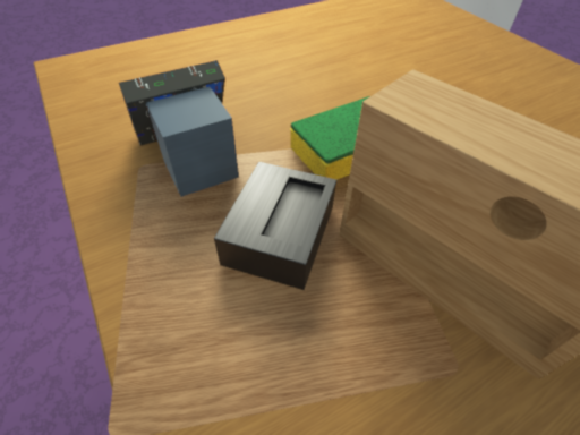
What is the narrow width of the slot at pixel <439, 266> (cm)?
4.8 cm.
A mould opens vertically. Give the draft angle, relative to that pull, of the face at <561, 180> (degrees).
90°.
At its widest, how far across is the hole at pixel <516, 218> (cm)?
3.0 cm.
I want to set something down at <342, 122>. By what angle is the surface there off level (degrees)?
0°.
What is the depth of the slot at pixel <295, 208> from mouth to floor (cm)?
0.7 cm.
